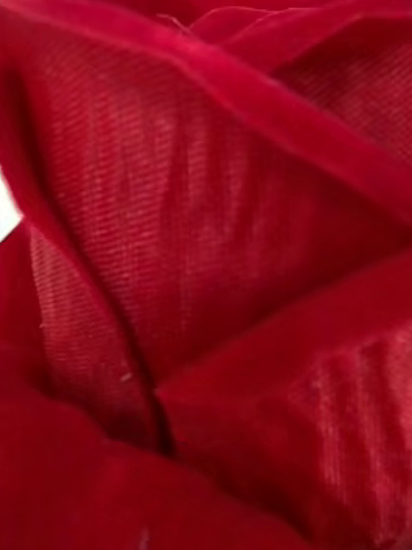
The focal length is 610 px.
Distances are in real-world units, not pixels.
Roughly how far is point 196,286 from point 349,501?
0.102ft

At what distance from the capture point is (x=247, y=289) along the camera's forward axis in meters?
0.071

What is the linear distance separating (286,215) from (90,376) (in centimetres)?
3.3

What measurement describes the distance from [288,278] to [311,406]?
0.015 m

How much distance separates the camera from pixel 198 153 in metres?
0.066

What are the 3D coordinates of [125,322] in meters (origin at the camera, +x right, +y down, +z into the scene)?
(-0.010, 0.006, 0.077)

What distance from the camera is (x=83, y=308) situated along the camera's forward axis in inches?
3.01

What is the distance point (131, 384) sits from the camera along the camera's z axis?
0.255 ft

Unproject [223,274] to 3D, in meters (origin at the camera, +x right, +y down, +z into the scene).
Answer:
(0.002, 0.000, 0.071)

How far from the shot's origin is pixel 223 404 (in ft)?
0.228

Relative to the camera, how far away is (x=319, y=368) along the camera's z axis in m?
0.064

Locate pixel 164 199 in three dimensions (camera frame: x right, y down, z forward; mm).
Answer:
(-5, -9, 69)

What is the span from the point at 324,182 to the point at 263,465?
0.033m

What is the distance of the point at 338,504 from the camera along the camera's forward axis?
7.2 centimetres

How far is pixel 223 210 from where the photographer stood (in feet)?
0.224

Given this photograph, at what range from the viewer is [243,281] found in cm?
7.1
